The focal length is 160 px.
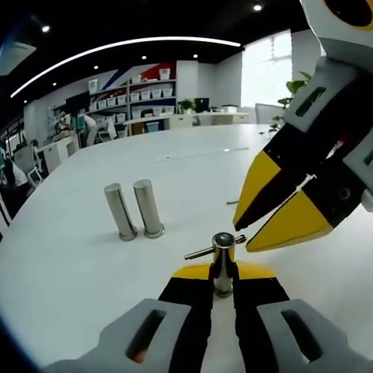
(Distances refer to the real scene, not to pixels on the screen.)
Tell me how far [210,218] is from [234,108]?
395.0cm

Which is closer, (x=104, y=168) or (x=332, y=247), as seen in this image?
(x=332, y=247)

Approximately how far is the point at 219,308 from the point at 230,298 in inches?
0.50

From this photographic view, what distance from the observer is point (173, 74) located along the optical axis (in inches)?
178.31

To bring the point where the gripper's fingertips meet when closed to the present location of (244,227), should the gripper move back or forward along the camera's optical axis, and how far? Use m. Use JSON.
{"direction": "back", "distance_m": 0.017}

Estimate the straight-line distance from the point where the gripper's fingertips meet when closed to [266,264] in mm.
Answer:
52

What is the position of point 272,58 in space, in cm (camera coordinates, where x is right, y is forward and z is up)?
(168.0, 242.7, 289.0)

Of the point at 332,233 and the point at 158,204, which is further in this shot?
the point at 158,204

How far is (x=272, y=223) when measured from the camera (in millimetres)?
70

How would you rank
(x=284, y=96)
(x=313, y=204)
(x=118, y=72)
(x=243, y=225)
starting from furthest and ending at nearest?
(x=118, y=72)
(x=284, y=96)
(x=243, y=225)
(x=313, y=204)

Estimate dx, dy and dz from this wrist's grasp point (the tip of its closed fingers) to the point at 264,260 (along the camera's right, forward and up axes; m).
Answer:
(0.046, 0.024, -0.012)

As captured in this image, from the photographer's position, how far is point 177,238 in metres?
0.181

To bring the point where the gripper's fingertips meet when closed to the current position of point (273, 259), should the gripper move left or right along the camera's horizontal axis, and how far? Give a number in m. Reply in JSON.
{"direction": "right", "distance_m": 0.056}

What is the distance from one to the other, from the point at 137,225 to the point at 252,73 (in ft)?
14.848

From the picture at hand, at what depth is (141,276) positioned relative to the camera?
0.138 m

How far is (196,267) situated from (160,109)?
5237mm

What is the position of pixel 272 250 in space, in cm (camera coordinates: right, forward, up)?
(8.6, 14.4, -6.7)

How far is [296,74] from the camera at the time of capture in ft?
6.221

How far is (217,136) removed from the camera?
2.289 feet

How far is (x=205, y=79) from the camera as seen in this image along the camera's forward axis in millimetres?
4813

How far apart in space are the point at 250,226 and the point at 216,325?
124 millimetres

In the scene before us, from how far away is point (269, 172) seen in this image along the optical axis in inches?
3.09

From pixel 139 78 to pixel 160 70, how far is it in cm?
68.6

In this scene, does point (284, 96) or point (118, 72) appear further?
point (118, 72)

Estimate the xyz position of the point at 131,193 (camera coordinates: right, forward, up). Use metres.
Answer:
(-0.100, 0.288, -0.011)

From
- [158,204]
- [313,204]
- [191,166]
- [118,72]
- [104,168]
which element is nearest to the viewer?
[313,204]

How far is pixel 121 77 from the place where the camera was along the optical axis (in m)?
4.297
